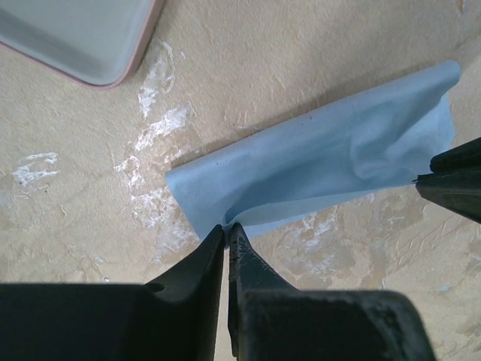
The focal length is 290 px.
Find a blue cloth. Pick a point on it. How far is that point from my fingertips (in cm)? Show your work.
Where the fingertips would meet: pixel (228, 232), depth ≈ 14.8 cm
Blue cloth: pixel (366, 143), depth ≈ 14.2 cm
Forward = object depth − fingertip depth = 14.2 − 14.8 = -0.6 cm
Right of the fingertips ≈ 6.8 cm
Down from the fingertips ≈ -4.4 cm
Total distance = √(forward² + right² + down²) = √((-0.6)² + 6.8² + (-4.4)²) = 8.1 cm
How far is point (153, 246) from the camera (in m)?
0.16
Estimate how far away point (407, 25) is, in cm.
12.8
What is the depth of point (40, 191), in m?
0.14
